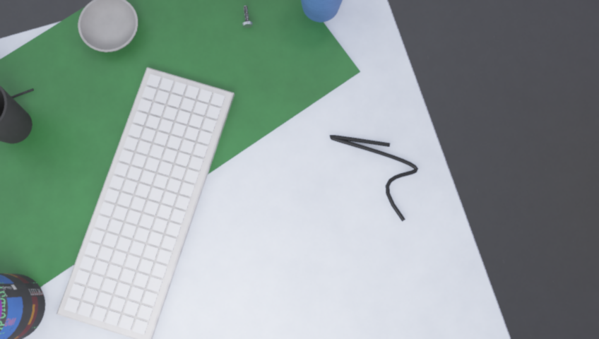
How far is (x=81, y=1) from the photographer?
5.927 feet

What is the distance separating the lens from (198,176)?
833 millimetres

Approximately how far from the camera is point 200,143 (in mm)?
841

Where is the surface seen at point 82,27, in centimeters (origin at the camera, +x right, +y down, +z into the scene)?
(-31.0, -20.2, 86.6)

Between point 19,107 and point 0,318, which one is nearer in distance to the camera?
point 0,318

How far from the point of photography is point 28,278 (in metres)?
0.81

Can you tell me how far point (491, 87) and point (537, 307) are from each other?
633 millimetres

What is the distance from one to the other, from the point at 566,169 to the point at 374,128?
1081mm

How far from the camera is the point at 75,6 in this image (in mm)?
1803

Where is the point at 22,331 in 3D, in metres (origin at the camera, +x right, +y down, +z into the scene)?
(-0.349, 0.204, 0.762)

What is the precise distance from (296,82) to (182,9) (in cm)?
20.2

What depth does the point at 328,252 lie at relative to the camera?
0.83 m

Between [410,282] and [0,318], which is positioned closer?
[0,318]

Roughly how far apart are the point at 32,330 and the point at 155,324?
0.16 metres

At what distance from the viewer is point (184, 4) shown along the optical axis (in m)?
0.89

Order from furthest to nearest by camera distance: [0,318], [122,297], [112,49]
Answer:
[112,49] > [122,297] > [0,318]

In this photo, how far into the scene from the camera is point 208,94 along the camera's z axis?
0.85 m
